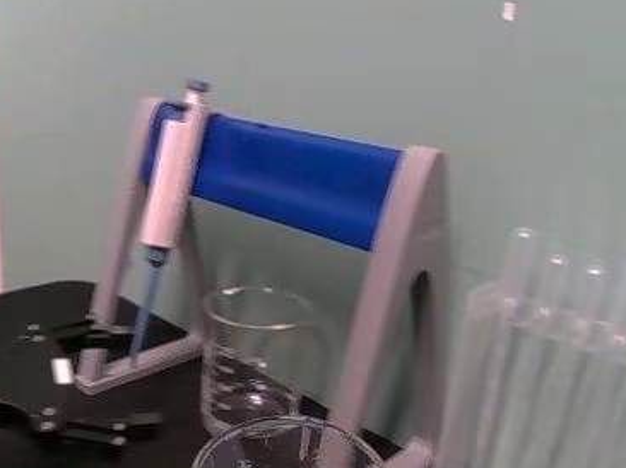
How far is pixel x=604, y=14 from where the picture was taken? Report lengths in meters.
Around 0.439 m
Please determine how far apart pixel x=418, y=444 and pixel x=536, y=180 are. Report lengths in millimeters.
Around 236 mm
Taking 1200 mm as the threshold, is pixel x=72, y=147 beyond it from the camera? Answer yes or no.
No
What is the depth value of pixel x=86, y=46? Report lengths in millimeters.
Around 820 mm
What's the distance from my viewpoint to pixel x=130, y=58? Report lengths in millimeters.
Around 763 mm
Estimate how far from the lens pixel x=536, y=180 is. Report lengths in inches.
Around 19.0 in
